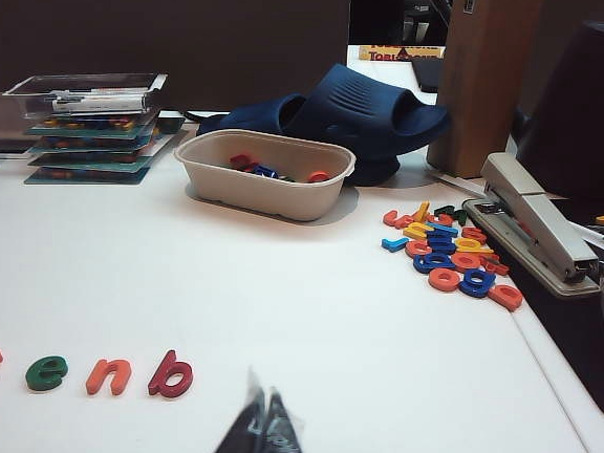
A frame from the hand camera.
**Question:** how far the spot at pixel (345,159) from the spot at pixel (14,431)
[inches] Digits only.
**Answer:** 14.2

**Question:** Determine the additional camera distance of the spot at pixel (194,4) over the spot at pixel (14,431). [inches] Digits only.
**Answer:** 14.6

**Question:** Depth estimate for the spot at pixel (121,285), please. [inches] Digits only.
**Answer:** 15.0

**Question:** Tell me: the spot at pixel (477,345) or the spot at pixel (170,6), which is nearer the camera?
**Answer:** spot at pixel (477,345)

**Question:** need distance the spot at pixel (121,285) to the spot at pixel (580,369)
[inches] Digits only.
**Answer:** 13.1

